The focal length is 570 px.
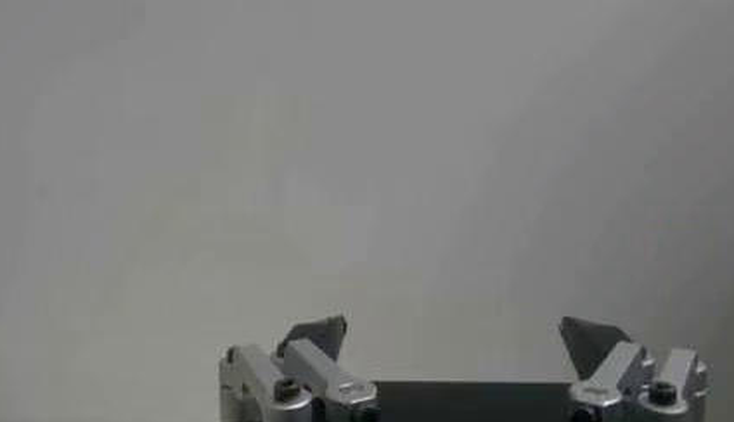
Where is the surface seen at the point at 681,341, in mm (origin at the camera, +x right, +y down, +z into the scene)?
(339, 141, 579)

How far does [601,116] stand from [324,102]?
0.965ft

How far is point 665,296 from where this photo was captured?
579 millimetres

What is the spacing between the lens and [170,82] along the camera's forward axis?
60.7 cm

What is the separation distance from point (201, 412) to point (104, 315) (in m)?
0.140

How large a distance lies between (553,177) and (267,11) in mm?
347

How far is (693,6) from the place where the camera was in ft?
1.871

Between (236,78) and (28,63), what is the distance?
213mm

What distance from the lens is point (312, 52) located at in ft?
1.958

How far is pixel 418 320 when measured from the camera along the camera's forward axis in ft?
1.943

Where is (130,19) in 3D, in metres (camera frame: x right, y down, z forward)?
(-0.243, -0.199, 0.610)

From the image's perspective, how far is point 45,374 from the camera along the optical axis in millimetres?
613

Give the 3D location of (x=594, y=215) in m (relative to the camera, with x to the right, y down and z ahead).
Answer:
(0.243, 0.005, 0.582)

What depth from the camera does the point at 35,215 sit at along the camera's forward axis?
2.012ft

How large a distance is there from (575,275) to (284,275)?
1.001 ft

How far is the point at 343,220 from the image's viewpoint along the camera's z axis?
59.6cm

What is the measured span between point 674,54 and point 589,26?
98 mm

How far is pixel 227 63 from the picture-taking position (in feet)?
1.978
